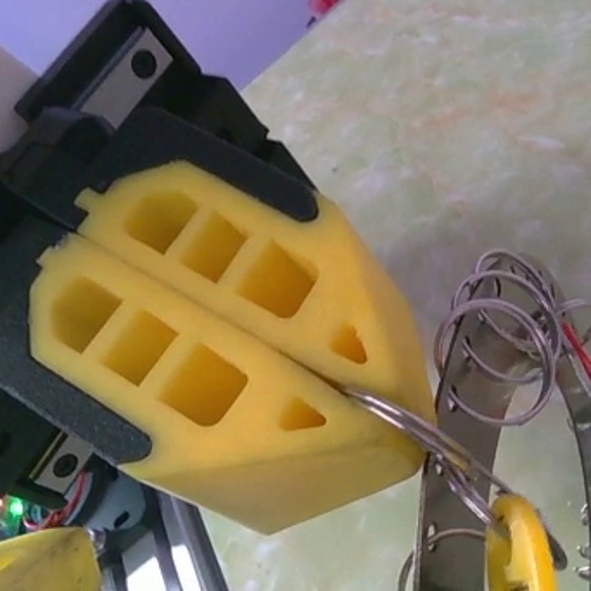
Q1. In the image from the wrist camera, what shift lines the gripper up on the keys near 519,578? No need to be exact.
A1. right 2 cm; down 0 cm

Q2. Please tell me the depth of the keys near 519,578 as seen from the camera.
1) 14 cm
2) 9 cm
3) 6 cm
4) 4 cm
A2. 2

